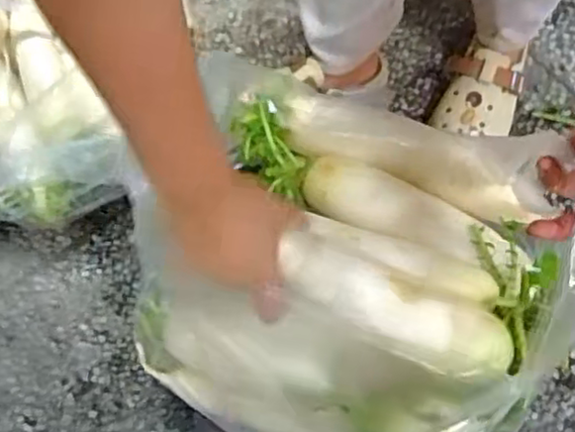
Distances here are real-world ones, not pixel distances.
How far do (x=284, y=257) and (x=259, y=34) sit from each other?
558mm

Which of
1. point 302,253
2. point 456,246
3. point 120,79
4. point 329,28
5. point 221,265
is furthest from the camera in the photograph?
point 329,28

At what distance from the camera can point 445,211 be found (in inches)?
25.92

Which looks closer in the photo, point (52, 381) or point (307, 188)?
point (307, 188)

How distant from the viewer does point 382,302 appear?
0.515 metres

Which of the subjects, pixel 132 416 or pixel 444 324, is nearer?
pixel 444 324

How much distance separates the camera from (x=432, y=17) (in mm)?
986

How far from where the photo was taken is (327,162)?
0.675m

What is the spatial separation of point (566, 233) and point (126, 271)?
0.602 m

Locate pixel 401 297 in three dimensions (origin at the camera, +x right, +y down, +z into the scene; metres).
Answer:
(0.092, 0.066, 0.533)

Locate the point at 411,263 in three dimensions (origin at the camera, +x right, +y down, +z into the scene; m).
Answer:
(0.108, 0.041, 0.578)

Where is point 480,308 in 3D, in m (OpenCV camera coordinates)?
(0.171, 0.082, 0.584)

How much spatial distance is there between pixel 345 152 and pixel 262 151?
90 millimetres

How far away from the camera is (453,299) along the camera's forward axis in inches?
22.44

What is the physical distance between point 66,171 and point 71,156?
2.2 centimetres

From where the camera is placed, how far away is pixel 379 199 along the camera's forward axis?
25.50 inches

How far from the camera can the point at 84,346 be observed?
847 mm

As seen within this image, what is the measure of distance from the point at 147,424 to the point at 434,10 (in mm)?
705

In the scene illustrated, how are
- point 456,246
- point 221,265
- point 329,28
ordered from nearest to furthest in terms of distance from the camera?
point 221,265
point 456,246
point 329,28

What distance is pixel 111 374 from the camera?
83.7 centimetres

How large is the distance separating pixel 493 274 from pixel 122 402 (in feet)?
1.569

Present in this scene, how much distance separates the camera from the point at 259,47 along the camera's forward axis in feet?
3.228

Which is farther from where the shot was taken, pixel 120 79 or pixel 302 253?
pixel 302 253
